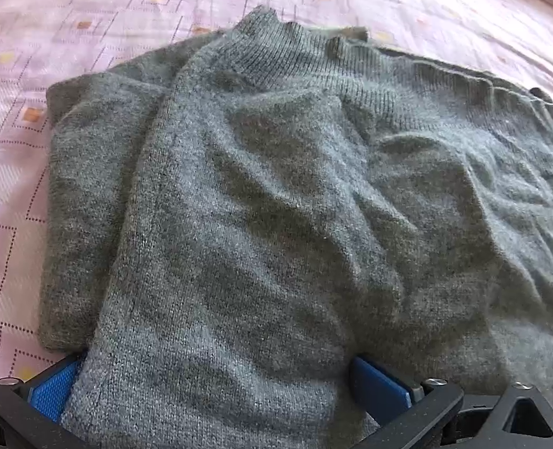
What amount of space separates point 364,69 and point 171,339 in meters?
0.171

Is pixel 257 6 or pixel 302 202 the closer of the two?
pixel 302 202

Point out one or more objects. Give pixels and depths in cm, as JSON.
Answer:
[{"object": "grey knitted sweater", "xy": [281, 209], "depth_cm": 14.7}]

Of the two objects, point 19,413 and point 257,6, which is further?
point 257,6

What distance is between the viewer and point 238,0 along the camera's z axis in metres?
0.236

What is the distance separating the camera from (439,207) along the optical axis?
0.163 metres

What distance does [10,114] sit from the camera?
16.4 cm

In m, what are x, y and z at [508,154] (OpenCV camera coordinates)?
(0.133, -0.043, 0.198)

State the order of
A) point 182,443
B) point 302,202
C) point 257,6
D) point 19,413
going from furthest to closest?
point 257,6 > point 302,202 > point 182,443 > point 19,413

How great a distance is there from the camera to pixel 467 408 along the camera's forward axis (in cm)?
8.4

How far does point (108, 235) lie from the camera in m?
0.128

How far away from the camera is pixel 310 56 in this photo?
0.644ft

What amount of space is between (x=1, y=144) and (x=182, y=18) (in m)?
0.129

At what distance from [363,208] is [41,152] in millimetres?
143

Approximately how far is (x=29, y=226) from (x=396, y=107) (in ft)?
0.593

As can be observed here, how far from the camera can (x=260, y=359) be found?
0.123m

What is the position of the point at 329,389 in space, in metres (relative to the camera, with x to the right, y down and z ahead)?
(0.019, 0.055, 0.125)

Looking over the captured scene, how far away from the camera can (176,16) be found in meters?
0.216
